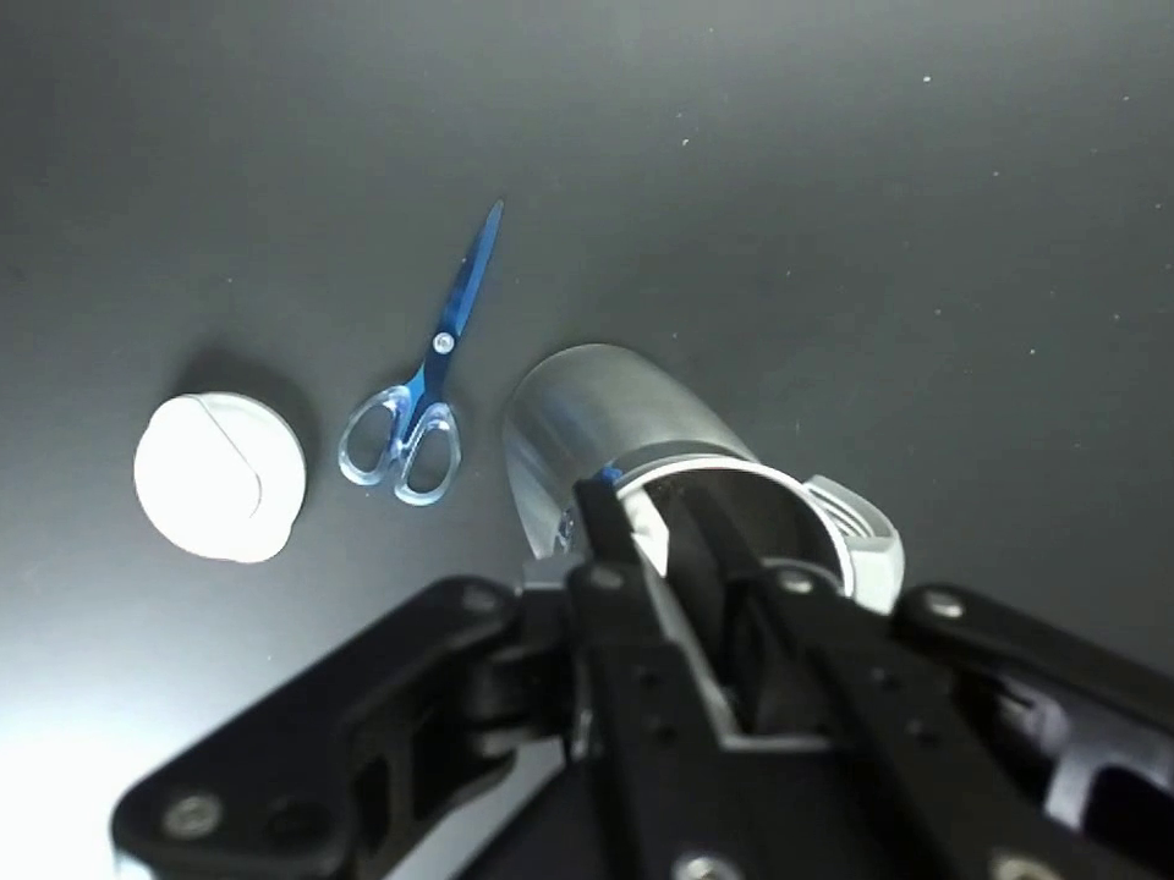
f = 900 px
Operator: need width of the round white lid
(Unit: metres) Just the number.
Robot: 0.088
Operator: What's the depth of the round white lid in this frame, in metres? Just the number.
Robot: 0.461
